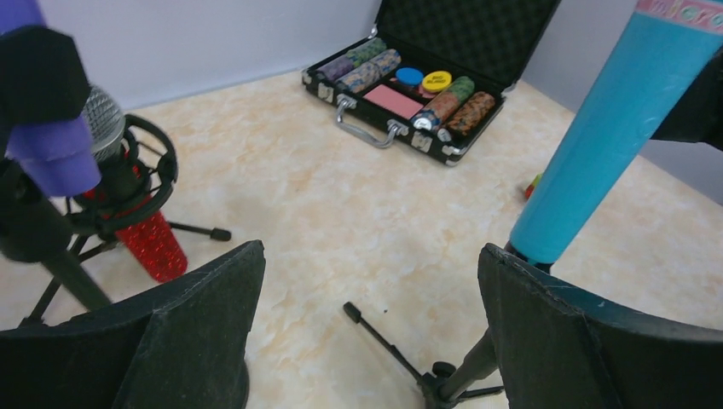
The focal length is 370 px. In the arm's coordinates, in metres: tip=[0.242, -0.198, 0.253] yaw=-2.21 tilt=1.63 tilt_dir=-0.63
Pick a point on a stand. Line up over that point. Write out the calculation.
Stand: pixel (445, 383)
Spot straight below the gripper: below the picture
Gap right in the picture: about 0.085 m
Gap up in the picture: about 0.012 m
Picture right, in the arm's axes = (cos(yaw), sin(yaw)) = (cos(-2.21), sin(-2.21)) = (-0.597, -0.803)
Picture up, in the arm's axes = (-sin(yaw), cos(yaw)) = (0.803, -0.597)
Move = gap right * picture right + gap up * picture up = 0.085 * (-0.597, -0.803) + 0.012 * (0.803, -0.597) = (-0.041, -0.075) m
New position = tip + move = (0.242, -0.198) + (-0.041, -0.075) = (0.201, -0.273) m
Distance to move = sqrt((-0.041)^2 + (-0.075)^2) = 0.085 m
Already lined up (within 0.02 m)? 0.085 >= 0.02, so no
